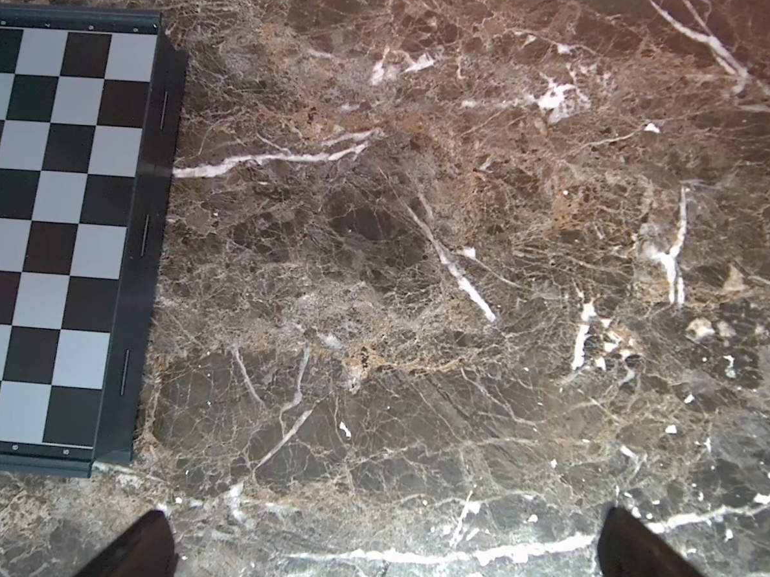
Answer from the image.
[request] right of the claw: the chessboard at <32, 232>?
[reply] No
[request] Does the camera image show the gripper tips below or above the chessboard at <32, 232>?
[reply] The gripper tips appear below the chessboard at <32, 232> in the camera image.
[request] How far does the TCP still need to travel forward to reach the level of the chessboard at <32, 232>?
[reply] It's 16.6 centimeters.
